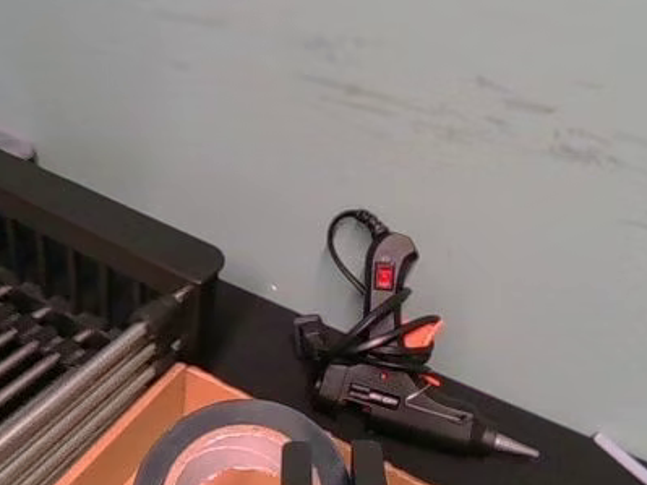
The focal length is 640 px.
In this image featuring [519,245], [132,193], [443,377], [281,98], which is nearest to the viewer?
[519,245]

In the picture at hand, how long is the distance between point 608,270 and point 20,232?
0.320 meters

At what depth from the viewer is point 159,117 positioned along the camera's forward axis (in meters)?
0.411

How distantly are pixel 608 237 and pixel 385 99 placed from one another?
132mm

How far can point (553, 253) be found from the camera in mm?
334

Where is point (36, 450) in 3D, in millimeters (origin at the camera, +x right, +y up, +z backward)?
(-110, -80, -238)

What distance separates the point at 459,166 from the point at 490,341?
0.109 m

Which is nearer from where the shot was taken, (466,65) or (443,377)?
(466,65)

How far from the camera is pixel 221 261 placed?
0.315m

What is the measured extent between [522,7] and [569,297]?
0.150 m

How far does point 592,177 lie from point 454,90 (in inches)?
3.10

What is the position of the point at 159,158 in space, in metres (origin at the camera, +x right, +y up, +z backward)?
(-0.109, 0.056, -0.425)

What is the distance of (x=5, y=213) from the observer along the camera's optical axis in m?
0.351

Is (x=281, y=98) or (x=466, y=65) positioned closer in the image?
(x=466, y=65)

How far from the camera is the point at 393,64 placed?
328 millimetres

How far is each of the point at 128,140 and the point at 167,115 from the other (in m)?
0.042

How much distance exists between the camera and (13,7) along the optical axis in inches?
16.80

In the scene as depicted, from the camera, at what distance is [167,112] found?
405 mm

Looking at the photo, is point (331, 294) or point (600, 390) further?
point (331, 294)

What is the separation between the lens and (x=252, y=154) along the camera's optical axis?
390 millimetres

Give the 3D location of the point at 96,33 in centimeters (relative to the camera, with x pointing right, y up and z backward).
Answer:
(-14.4, 13.2, -40.4)

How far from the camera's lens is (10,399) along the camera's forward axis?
314 mm

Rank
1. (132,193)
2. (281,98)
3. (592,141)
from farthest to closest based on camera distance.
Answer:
(132,193) → (281,98) → (592,141)
